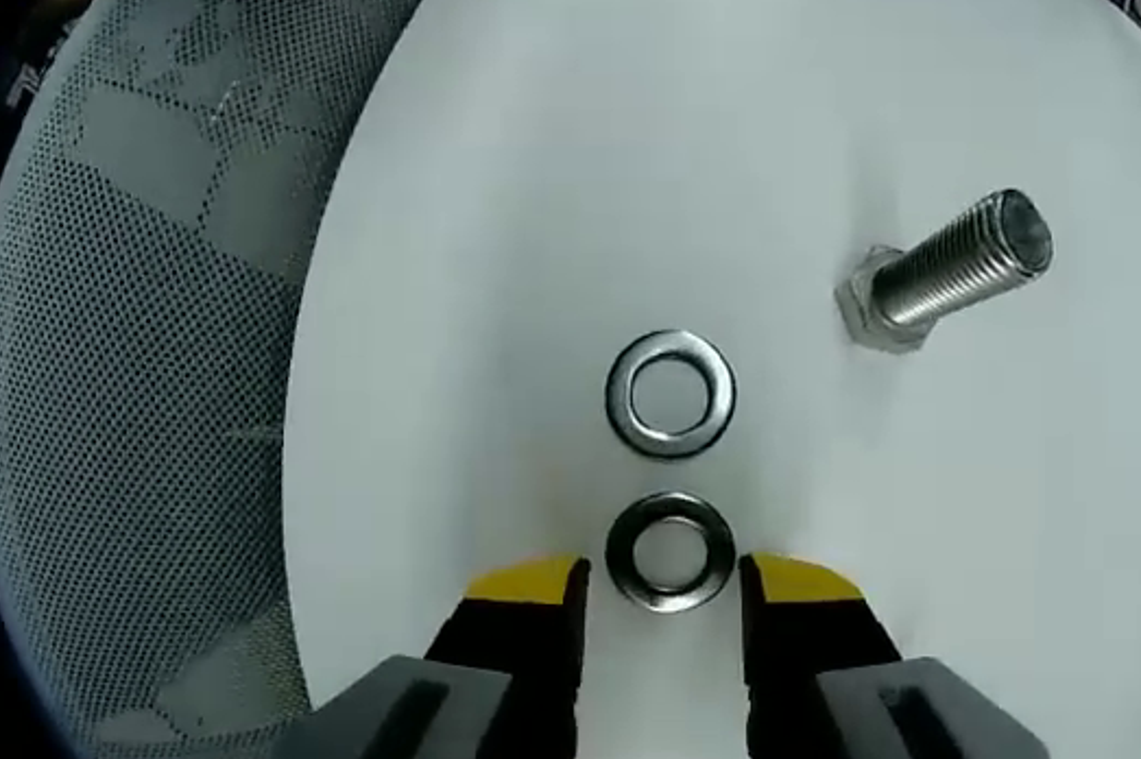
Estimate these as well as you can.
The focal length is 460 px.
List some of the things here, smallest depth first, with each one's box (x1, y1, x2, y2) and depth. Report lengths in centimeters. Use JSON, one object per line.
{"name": "silver hex bolt", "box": [836, 190, 1054, 353], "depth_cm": 6.5}
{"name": "metal washer", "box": [606, 491, 735, 613], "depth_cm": 12.2}
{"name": "metal washer", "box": [606, 329, 735, 460], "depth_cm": 12.9}

